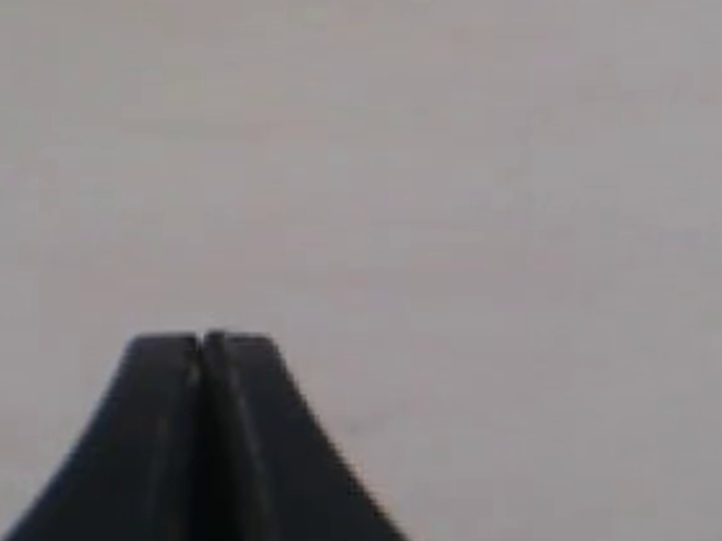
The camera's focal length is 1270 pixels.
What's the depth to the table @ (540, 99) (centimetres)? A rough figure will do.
51 centimetres
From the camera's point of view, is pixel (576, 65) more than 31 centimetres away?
yes
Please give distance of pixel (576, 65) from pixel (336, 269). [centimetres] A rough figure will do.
14 centimetres
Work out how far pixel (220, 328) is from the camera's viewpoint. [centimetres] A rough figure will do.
44 centimetres
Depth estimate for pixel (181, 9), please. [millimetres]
544 millimetres
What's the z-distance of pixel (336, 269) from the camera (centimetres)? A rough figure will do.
46 centimetres
